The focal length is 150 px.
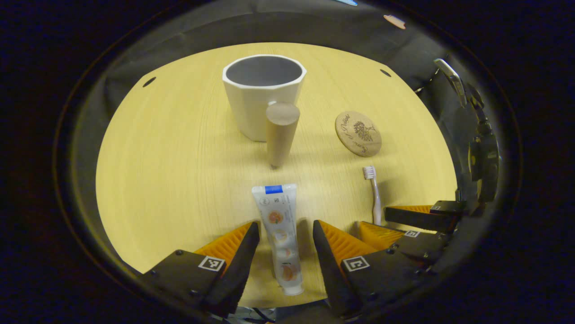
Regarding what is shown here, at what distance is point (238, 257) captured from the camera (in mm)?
82

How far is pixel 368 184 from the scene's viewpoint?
189mm

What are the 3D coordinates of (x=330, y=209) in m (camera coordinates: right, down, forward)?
(0.057, 0.065, 0.175)

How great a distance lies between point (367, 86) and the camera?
262 mm

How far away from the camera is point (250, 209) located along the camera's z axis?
162 millimetres

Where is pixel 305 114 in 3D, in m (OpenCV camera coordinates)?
(0.029, -0.090, 0.207)

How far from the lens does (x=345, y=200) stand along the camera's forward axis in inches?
7.13

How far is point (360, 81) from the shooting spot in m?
0.262

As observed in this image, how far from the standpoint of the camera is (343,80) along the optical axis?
0.250 m

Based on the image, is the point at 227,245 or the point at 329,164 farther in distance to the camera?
the point at 329,164

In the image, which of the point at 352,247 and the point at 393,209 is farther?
the point at 393,209

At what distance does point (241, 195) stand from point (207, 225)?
0.221 feet

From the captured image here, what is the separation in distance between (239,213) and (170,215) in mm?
112

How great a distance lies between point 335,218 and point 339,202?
0.025 metres

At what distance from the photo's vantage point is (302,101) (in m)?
0.213

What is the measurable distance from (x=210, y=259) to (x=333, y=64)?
1.491 ft

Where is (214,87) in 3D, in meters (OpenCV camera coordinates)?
(-0.135, -0.162, 0.204)

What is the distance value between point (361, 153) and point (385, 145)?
0.234ft

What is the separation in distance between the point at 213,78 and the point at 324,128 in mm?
247

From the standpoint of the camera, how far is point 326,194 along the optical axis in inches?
7.12
